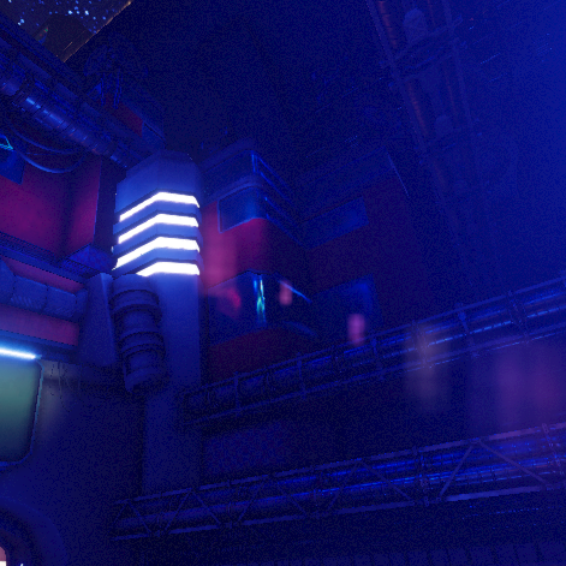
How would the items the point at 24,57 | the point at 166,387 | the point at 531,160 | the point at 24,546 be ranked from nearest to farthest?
the point at 24,546 → the point at 166,387 → the point at 24,57 → the point at 531,160

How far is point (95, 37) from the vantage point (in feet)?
230

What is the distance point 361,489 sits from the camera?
52.4 feet

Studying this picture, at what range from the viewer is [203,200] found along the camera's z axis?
38.8 meters

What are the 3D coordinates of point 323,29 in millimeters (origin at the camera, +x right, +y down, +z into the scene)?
(6481, -37893, 60343)

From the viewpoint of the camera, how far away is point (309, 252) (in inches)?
1542

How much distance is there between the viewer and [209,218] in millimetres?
37026

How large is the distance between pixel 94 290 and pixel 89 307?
50.6 inches

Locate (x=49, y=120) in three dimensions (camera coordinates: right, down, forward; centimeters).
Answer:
(-2126, -1477, 3872)

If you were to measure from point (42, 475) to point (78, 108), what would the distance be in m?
33.2

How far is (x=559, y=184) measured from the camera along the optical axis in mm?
45880

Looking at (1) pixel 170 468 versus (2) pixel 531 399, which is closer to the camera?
(1) pixel 170 468

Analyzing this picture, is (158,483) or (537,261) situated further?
(537,261)

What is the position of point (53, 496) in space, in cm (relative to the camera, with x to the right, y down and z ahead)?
(-1242, 1174, 2139)

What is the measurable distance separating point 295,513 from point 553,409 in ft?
77.8

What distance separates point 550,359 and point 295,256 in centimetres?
2543

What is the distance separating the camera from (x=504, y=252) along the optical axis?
4050 cm

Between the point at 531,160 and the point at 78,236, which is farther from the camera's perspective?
the point at 531,160

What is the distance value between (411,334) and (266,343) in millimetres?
11640

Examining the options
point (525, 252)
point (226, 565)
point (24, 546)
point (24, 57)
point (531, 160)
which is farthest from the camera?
point (531, 160)

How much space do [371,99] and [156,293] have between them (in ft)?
102

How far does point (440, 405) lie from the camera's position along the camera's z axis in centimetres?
2665

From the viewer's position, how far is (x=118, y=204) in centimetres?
4006
